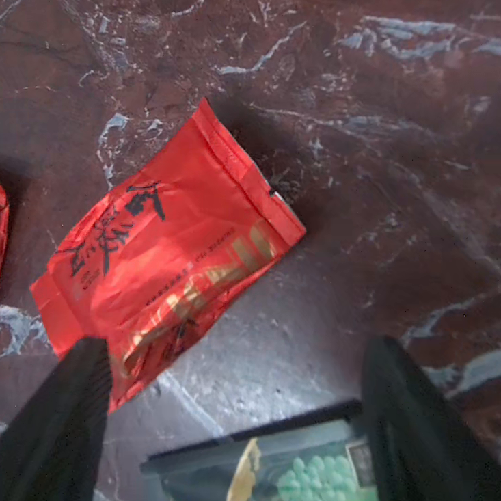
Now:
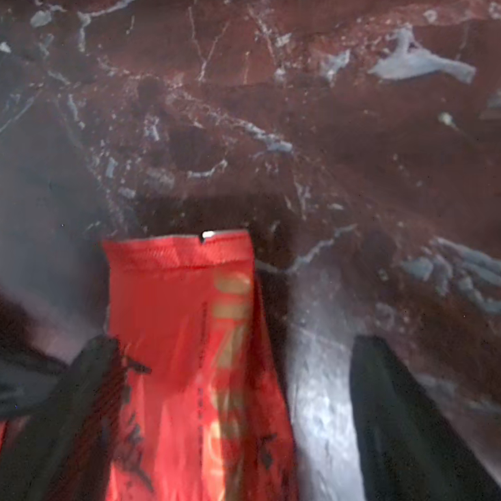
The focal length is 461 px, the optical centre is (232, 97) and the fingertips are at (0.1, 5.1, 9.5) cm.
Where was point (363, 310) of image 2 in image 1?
[312, 82]
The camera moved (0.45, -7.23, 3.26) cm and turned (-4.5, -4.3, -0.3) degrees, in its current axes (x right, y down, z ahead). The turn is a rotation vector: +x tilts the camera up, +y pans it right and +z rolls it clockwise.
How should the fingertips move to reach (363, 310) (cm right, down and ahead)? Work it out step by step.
Match in image 1: (312, 82)
Lens distortion: small
With the camera's turn undone = (312, 82) rotated by (4.5, 4.3, 0.3) degrees = (349, 46)
Disparity in y = 46 − 310 = -264 px
Pixels from centre = 46 − 97 = -51 px
Depth = (focal length × move down − pixels from centre × move ahead) ÷ disparity = (461 × (-7.23) − (-51) × 3.26) ÷ (-264) = (-3333.03 − (-166.26)) ÷ (-264) = -3166.77 ÷ (-264) = 12.0 cm
Right of the camera ≈ 3.4 cm
Down from the camera ≈ 5.2 cm
Offset = (right, down, depth) − fingertips = (3.4, 5.2, 12.0) − (0.1, 5.1, 9.5) = (3.3, 0.1, 2.5) cm
Would closing now pinch that exact spot? no
